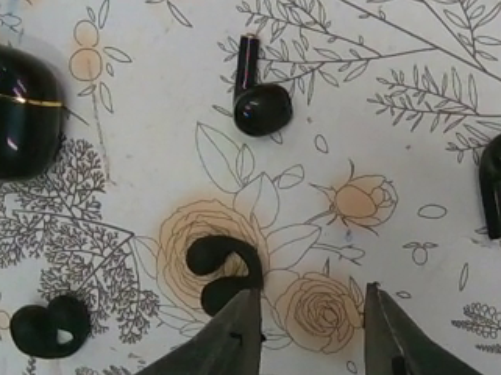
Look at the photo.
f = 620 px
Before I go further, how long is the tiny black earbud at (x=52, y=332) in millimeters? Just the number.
26

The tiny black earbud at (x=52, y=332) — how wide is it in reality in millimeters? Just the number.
18

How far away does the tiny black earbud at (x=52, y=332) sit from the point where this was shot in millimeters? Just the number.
220

